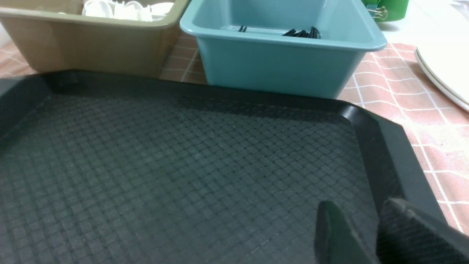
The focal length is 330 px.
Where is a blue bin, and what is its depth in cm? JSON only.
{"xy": [254, 59], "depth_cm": 36.9}
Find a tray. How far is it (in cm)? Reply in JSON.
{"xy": [162, 171], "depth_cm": 31.0}
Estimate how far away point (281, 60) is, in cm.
36.4
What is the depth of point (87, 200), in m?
0.282
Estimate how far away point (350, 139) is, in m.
0.354
